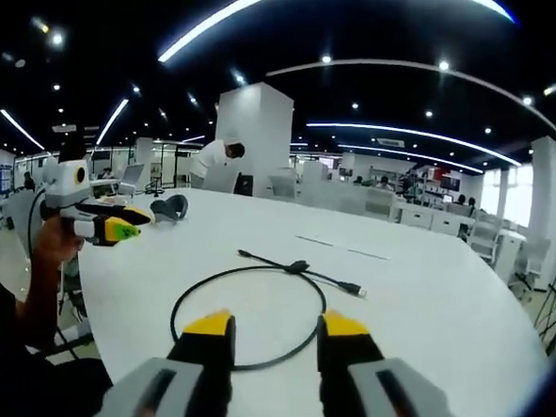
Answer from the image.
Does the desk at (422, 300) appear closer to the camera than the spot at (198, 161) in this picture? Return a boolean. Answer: true
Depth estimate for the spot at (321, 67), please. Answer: approx. 2.87 metres
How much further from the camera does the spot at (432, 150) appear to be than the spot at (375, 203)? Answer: approx. 3.14 metres
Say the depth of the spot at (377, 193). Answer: approx. 2.15 metres
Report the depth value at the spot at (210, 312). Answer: approx. 0.25 metres
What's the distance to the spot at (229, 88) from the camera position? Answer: approx. 3.57 metres
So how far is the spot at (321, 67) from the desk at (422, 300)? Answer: approx. 3.81 metres
